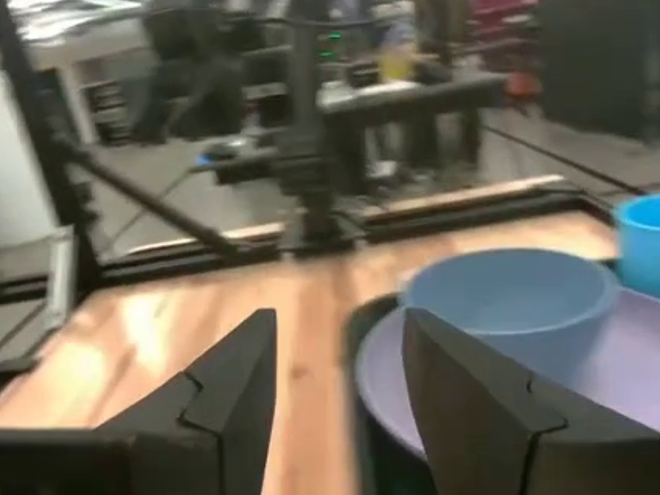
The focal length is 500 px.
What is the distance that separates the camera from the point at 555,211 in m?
0.732

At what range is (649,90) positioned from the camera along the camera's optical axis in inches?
144.39

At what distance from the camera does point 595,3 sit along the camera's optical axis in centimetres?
380.9

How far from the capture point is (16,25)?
2.026ft

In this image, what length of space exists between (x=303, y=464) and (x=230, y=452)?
33.1 centimetres

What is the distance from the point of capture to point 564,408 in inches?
2.60

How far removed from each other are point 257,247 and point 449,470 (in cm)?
66.6

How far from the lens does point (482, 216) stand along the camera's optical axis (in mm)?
735

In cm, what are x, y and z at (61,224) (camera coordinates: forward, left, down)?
(71.1, 39.6, -3.4)

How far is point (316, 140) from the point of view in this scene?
67.8cm

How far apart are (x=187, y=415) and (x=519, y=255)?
1.396ft

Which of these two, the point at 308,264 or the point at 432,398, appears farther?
the point at 308,264

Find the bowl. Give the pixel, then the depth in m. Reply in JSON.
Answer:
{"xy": [508, 303], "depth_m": 0.448}

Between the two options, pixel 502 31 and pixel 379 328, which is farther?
pixel 502 31

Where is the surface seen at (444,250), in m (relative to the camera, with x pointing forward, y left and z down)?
(0.680, -0.150, 0.004)

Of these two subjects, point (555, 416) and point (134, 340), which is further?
point (134, 340)

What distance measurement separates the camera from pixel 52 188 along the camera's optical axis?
69.3 centimetres

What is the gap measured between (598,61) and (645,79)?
1.382ft
